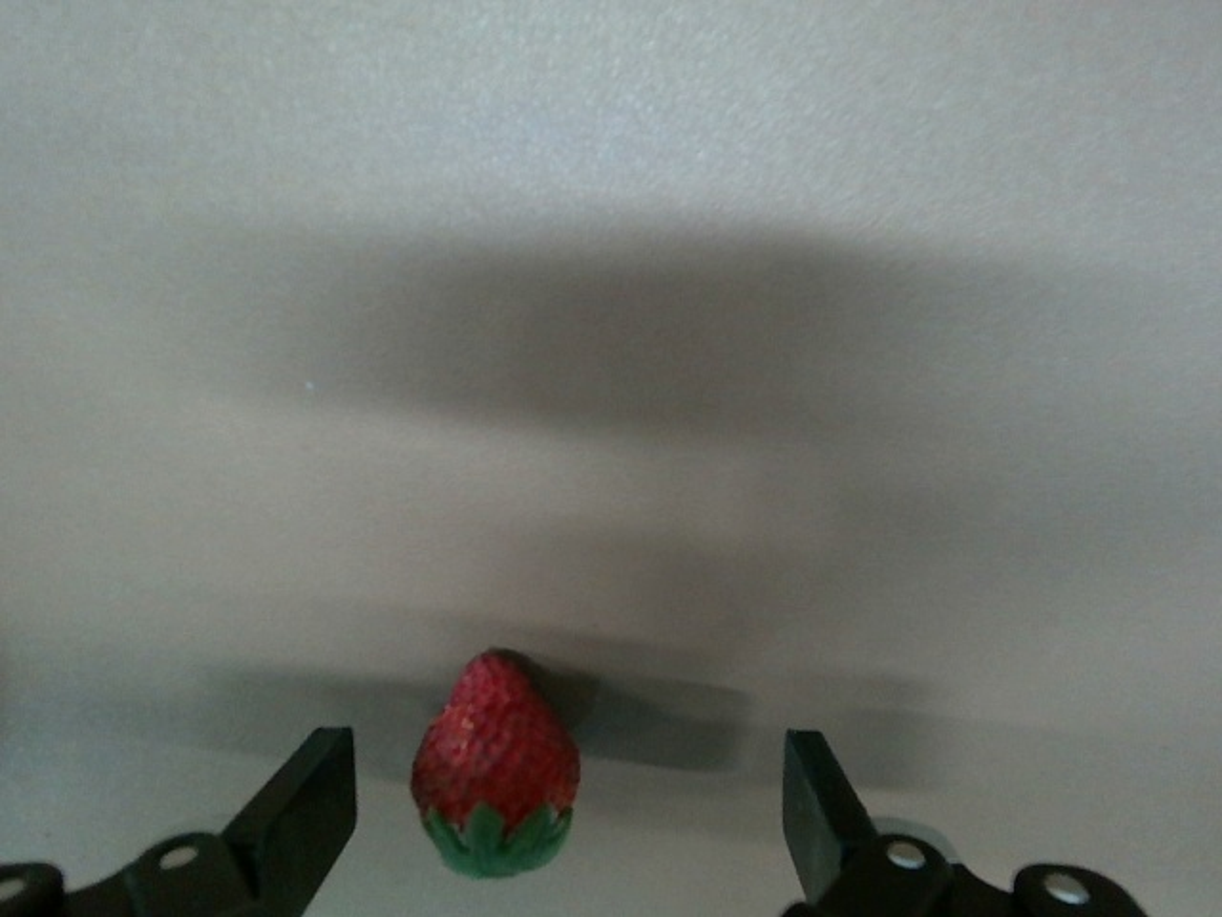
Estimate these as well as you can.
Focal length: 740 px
> From the camera, how far is the strawberry?
It's 13.4 centimetres away.
> narrower than 2 centimetres, the strawberry?
no
